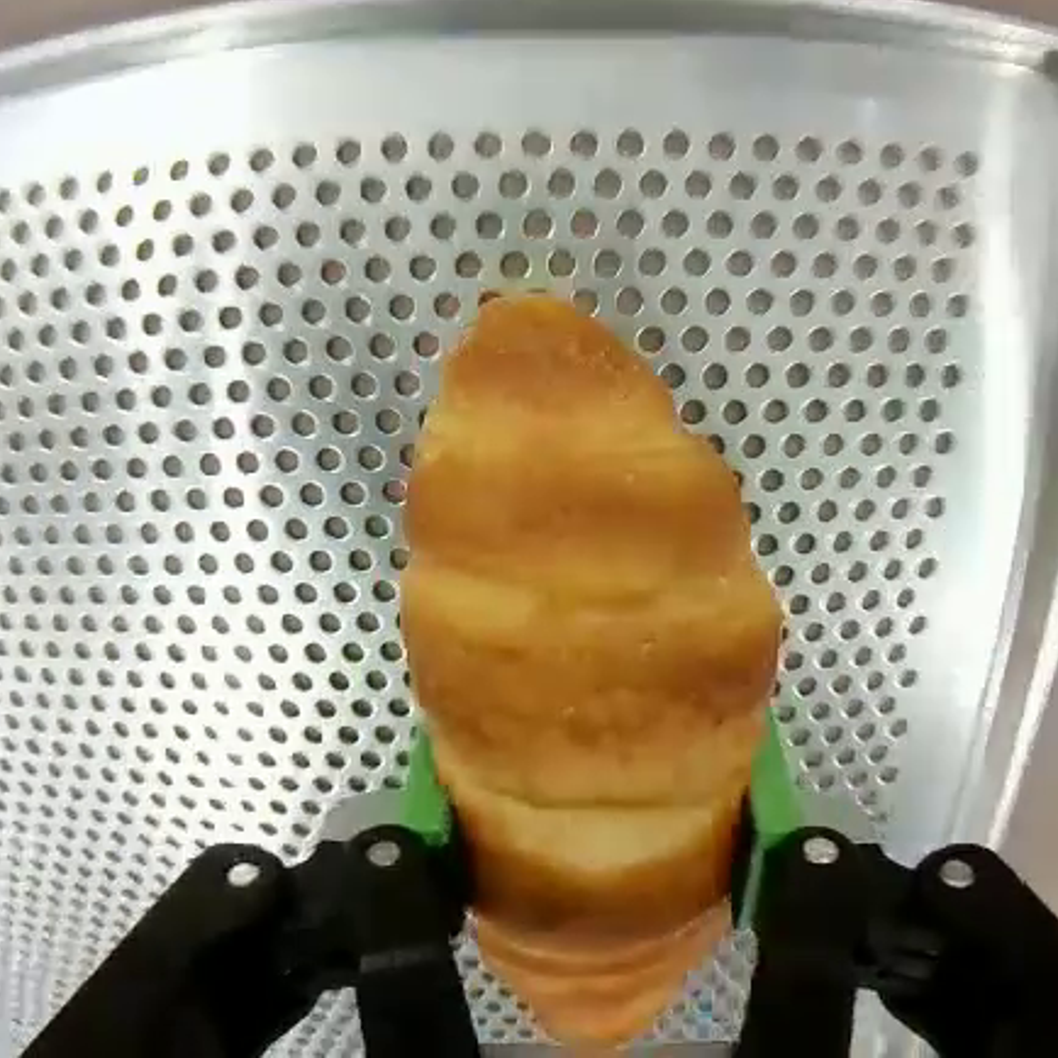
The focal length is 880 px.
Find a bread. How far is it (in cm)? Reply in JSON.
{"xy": [591, 613], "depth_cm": 10.6}
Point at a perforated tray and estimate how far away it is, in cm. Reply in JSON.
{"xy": [152, 271], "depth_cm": 14.8}
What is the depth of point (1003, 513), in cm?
17.8
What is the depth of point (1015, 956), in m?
0.079
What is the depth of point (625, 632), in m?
0.106
